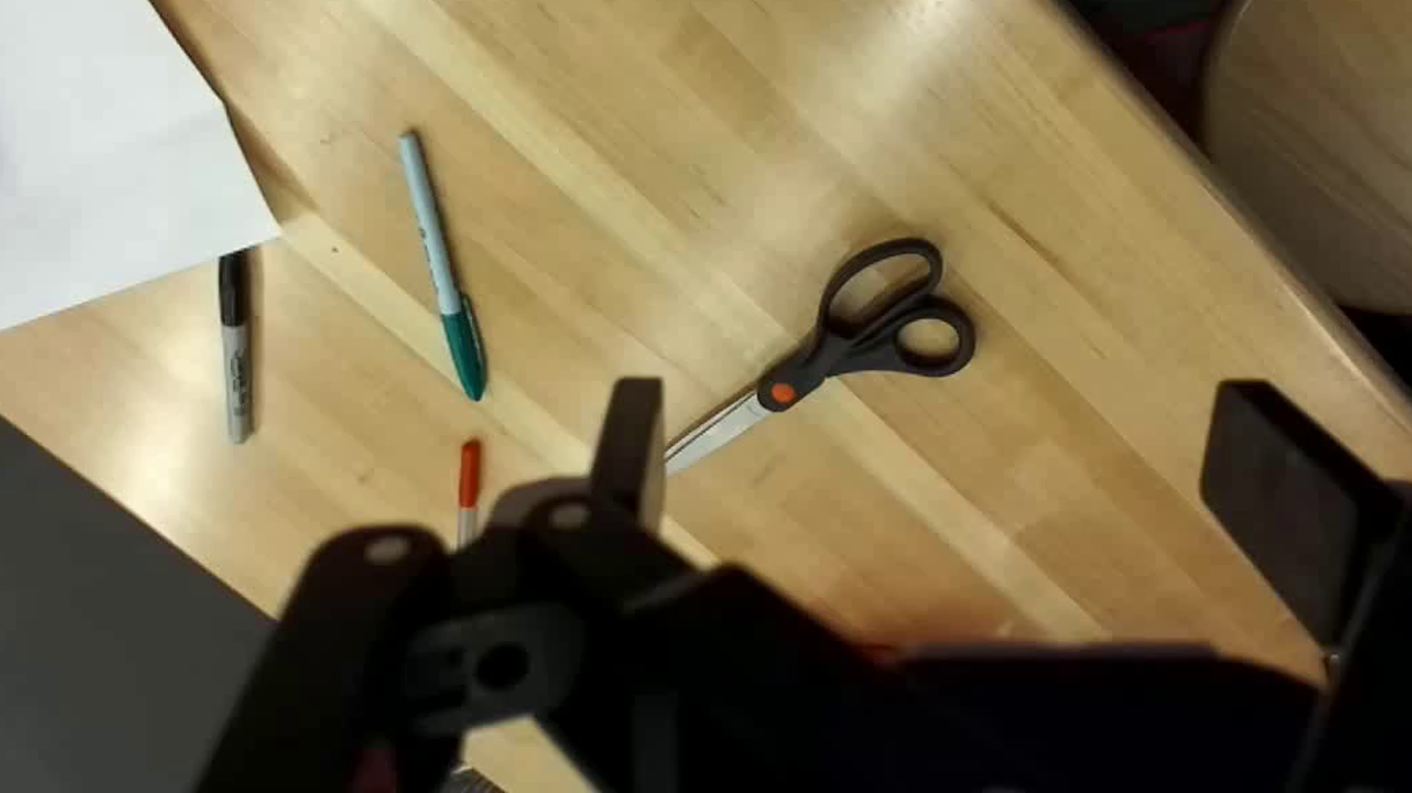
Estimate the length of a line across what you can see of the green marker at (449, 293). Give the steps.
Actual size ≈ 13.5 cm
Edge pixels: (403, 134), (480, 397)
Apparent size = sqrt((480 - 403)^2 + (397 - 134)^2) = 274 px
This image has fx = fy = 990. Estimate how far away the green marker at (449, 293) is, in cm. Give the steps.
Depth = focal length * actual size / apparent size = 990 * 13.5 / 274 = 48.8 cm
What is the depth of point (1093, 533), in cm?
47.4
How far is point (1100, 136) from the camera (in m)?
0.384
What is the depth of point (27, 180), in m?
0.499
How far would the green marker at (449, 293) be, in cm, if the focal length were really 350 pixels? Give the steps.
Depth = focal length * actual size / apparent size = 350 * 13.5 / 274 = 17.2 cm
